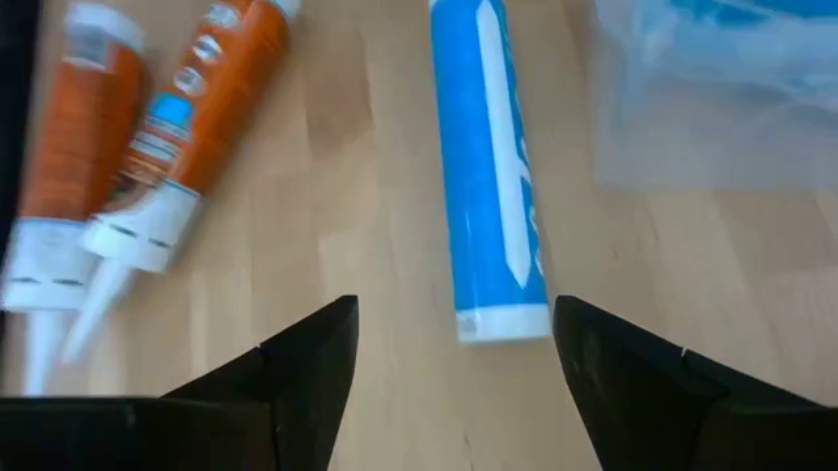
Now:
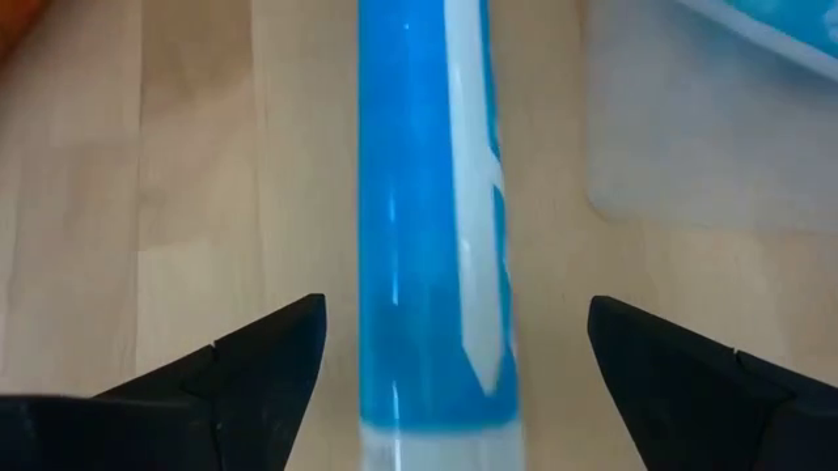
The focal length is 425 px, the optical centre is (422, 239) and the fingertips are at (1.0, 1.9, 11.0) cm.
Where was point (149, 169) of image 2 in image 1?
[319, 190]
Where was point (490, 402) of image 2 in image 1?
[524, 291]
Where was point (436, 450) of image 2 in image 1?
[497, 314]
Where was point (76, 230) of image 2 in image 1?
[283, 229]
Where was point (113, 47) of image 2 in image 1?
[290, 121]
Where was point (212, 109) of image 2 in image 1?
[351, 149]
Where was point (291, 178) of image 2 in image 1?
[402, 189]
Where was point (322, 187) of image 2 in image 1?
[422, 194]
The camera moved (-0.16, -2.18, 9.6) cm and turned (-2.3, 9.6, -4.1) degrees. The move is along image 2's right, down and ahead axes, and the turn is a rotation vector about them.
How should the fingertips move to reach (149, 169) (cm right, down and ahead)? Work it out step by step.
Same point in image 1: (319, 190)
Lens distortion: small
Without the rotation = (319, 190) rotated by (2.3, -9.6, 4.1) degrees = (244, 159)
Disparity in x = 244 - 149 = 95 px
Pixels from centre = 244 - 422 = -178 px
Depth = (focal length * move right - pixels from centre * move ahead) / disparity = (425 * (-0.16) - (-178) * 9.6) / 95 = (-68 - (-1708.8)) / 95 = 1640.8 / 95 = 17.3 cm
Right of the camera = (x - centre x) * depth / focal length = (149 - 422) * 17.3 / 425 = -11.1 cm
Down from the camera = (y - centre y) * depth / focal length = (169 - 239) * 17.3 / 425 = -2.8 cm
From the fingertips = (right, down, depth) - fingertips = (-11.1, -2.8, 17.3) - (1.0, 1.9, 11.0) = (-12.1, -4.7, 6.3) cm
Between the fingers? no
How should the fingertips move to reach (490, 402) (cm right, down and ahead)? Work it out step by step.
Same point in image 1: (524, 291)
Lens distortion: small
Without the rotation = (524, 291) rotated by (2.3, -9.6, 4.1) degrees = (447, 277)
Disparity in y = 277 - 402 = -125 px
Pixels from centre = 277 - 239 = 38 px
Depth = (focal length * move down - pixels from centre * move ahead) / disparity = (425 * (-2.18) - 38 * 9.6) / (-125) = (-926.5 - 364.8) / (-125) = -1291.3 / (-125) = 10.3 cm
Right of the camera = (x - centre x) * depth / focal length = (490 - 422) * 10.3 / 425 = 1.6 cm
Down from the camera = (y - centre y) * depth / focal length = (402 - 239) * 10.3 / 425 = 4.0 cm
From the fingertips = (right, down, depth) - fingertips = (1.6, 4.0, 10.3) - (1.0, 1.9, 11.0) = (0.6, 2.1, -0.7) cm
Between the fingers? maybe
